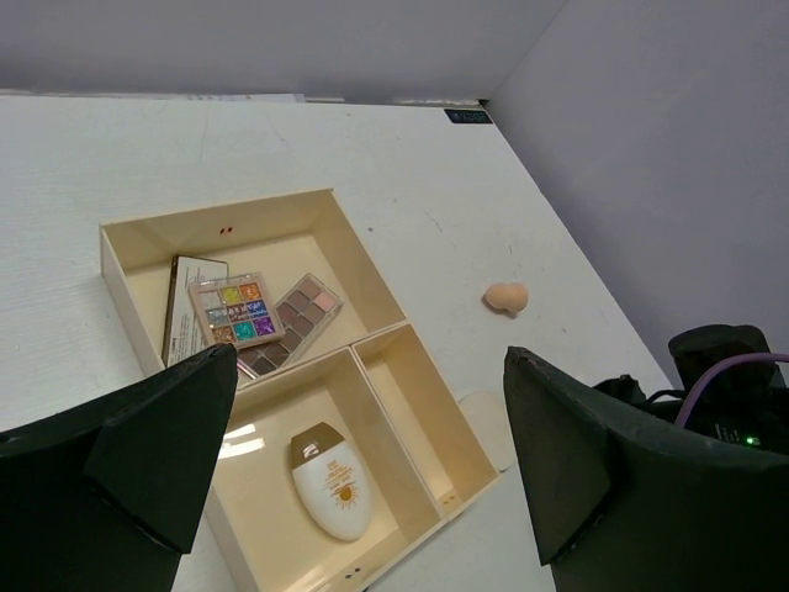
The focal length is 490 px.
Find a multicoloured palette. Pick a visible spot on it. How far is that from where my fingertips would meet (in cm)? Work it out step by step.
Where the fingertips would meet: pixel (367, 355), depth ≈ 14.9 cm
Multicoloured palette: pixel (237, 315), depth ≈ 44.7 cm
Ahead = object depth - fingertip depth = 44.7 - 14.9 = 29.8 cm
Right of the fingertips ≈ -13.1 cm
Down from the fingertips ≈ -0.3 cm
Distance = √(ahead² + right² + down²) = √(29.8² + (-13.1)² + (-0.3)²) = 32.6 cm
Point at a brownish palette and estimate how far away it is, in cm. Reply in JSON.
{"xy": [311, 305], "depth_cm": 50.4}
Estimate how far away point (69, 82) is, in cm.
52.1
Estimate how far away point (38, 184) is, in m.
0.44
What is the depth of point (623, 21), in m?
0.73
